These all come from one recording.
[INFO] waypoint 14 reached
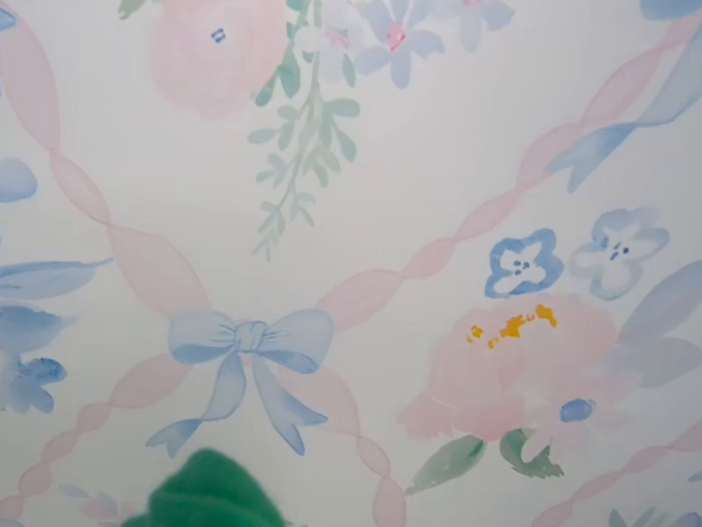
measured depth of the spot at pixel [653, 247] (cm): 50.5
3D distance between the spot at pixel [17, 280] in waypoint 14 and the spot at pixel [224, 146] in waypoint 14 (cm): 19.6
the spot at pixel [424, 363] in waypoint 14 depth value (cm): 49.5
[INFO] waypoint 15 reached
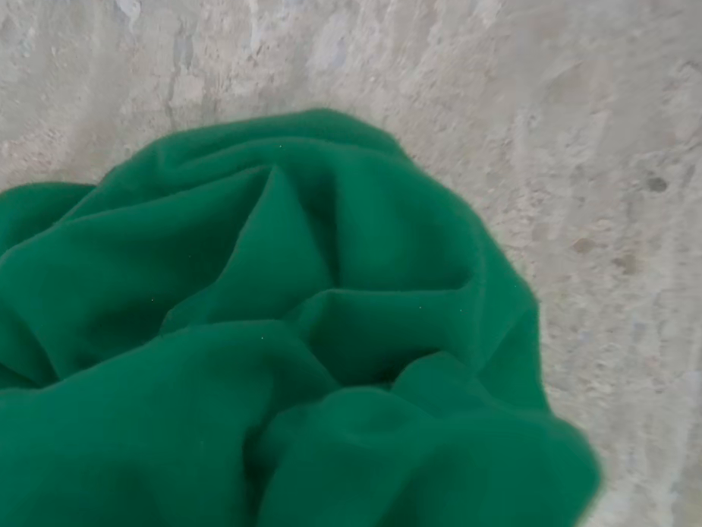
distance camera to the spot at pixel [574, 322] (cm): 19.4
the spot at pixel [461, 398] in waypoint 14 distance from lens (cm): 52.1
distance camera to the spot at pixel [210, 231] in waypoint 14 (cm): 39.5
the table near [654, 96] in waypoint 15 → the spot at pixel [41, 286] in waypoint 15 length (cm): 20.5
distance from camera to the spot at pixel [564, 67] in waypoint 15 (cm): 21.1
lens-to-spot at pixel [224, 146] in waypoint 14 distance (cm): 37.5
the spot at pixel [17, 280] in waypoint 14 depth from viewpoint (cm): 36.1
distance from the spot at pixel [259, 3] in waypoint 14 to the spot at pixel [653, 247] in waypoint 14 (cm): 36.2
